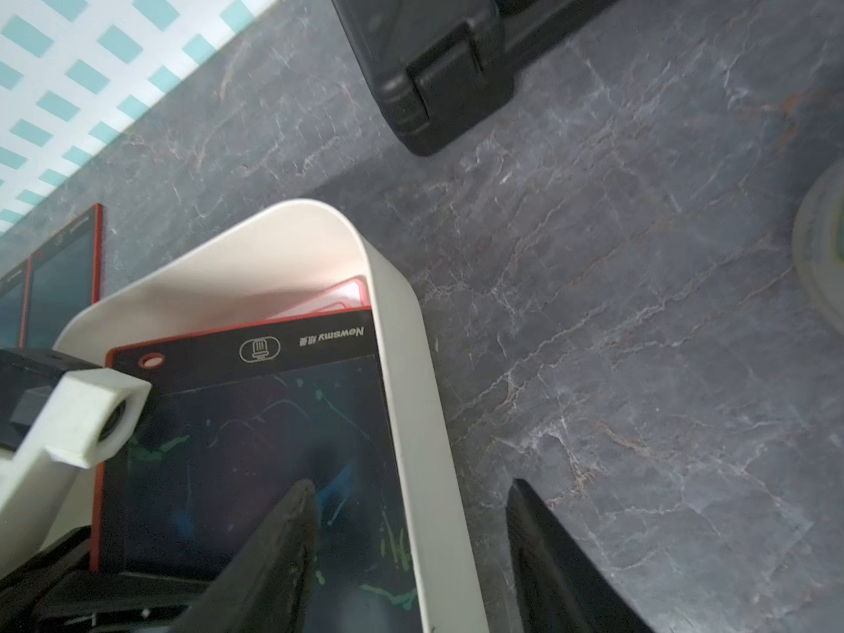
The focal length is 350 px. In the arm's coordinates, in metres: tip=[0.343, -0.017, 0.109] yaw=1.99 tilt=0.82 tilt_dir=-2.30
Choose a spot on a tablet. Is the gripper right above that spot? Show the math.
Tablet: pixel (265, 412)
Where the gripper would land: (494, 464)
Offset right in the picture ≈ -0.098 m
Offset up in the picture ≈ 0.023 m
Picture right, in the arm's axes = (cos(yaw), sin(yaw)) = (cos(1.99), sin(1.99)) = (-0.407, 0.913)
Picture up, in the arm's axes = (-sin(yaw), cos(yaw)) = (-0.913, -0.407)
Move = offset right × picture right + offset up × picture up = -0.098 × (-0.407, 0.913) + 0.023 × (-0.913, -0.407) = (0.019, -0.099) m
Target = tip + move = (0.343, -0.017) + (0.019, -0.099) = (0.362, -0.116) m
Distance to move = √(0.019² + (-0.099)²) = 0.101 m
Lined up (within 0.02 m)? 0.101 ≥ 0.02, so no
